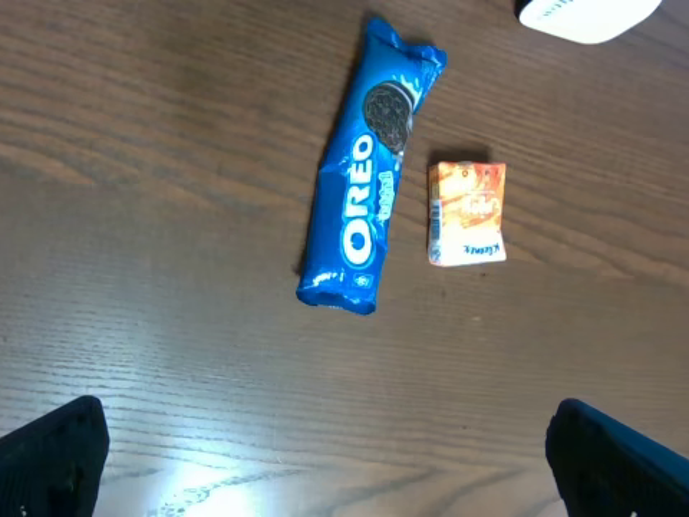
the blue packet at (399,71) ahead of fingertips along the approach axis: 263 mm.
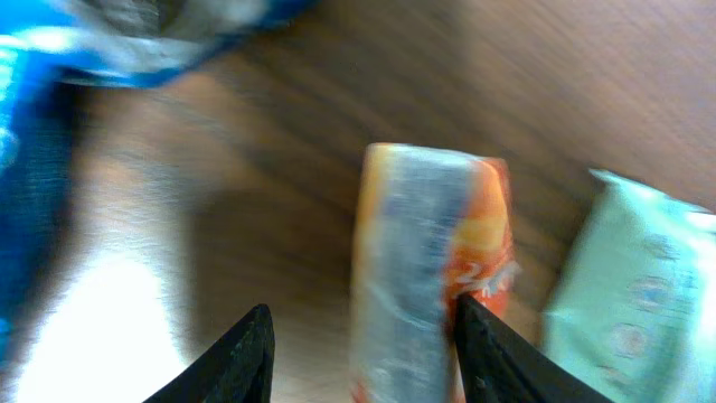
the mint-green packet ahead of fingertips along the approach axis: 30 mm.
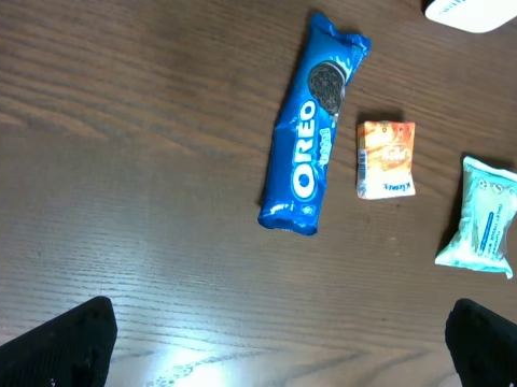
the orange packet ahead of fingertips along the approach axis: 250 mm.
